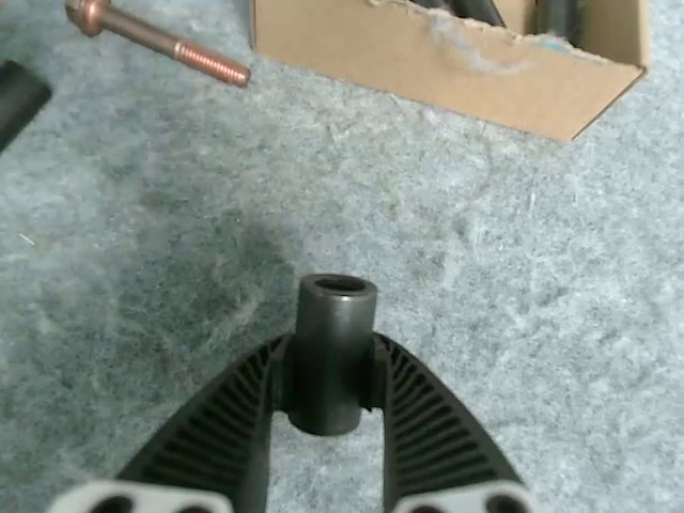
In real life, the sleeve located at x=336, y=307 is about 3.9cm long.
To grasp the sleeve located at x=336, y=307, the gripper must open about 2.2cm.
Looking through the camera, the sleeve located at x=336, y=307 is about 11.0cm away.
